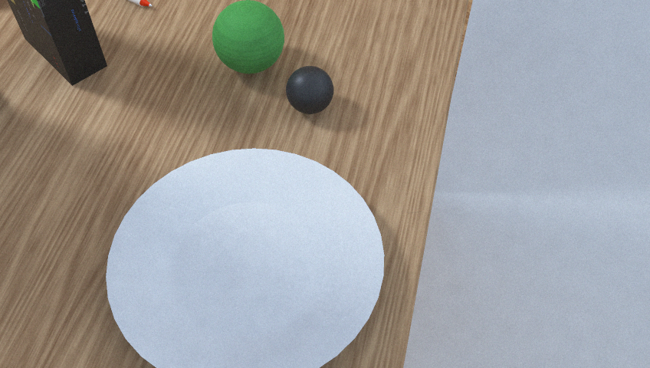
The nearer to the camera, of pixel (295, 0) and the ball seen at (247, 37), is the ball seen at (247, 37).
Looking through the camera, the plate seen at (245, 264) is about 0.526 meters away.
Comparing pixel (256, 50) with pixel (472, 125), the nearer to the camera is pixel (256, 50).
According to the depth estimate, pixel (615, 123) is 1.431 meters from the camera.
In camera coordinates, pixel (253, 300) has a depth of 0.507 meters.
